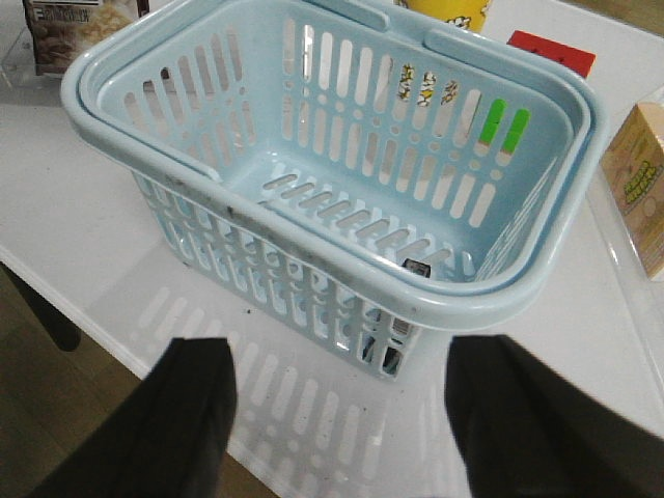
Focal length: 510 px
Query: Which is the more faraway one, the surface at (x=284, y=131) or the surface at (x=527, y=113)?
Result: surface at (x=284, y=131)
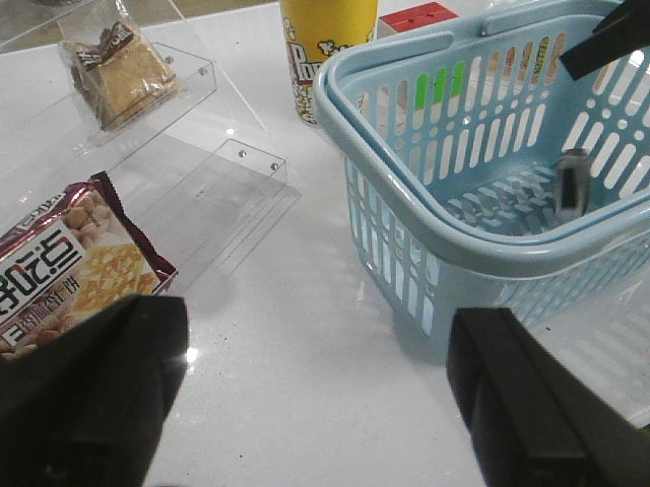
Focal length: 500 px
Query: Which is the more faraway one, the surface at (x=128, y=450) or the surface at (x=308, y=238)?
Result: surface at (x=308, y=238)
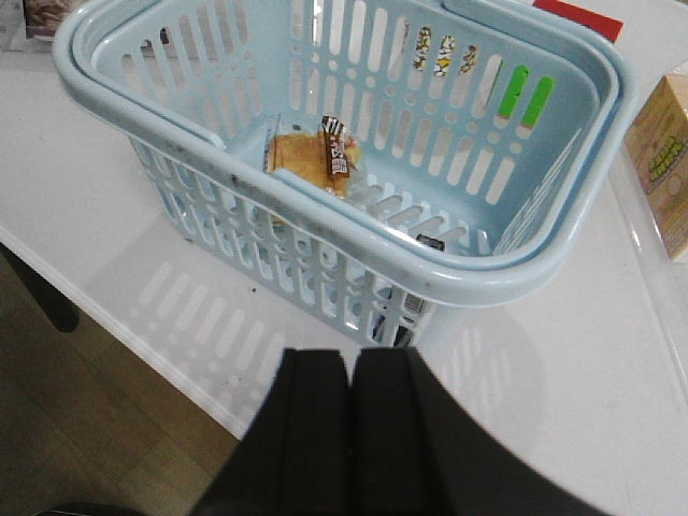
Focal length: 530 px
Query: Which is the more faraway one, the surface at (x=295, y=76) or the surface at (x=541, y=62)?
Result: surface at (x=295, y=76)
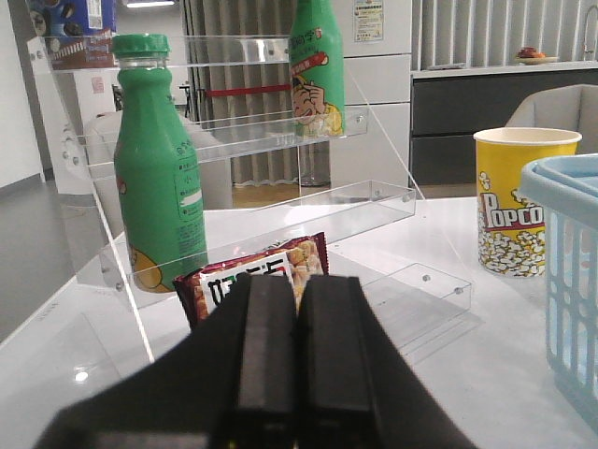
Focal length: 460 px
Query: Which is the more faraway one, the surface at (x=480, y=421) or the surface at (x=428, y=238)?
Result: surface at (x=428, y=238)
